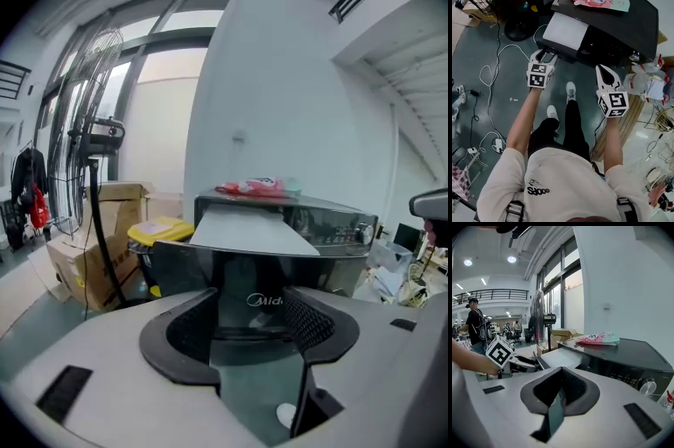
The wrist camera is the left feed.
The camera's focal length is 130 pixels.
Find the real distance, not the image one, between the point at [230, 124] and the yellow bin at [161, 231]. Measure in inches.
approximately 34.1 inches
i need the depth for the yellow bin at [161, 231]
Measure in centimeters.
approximately 78.6 centimeters
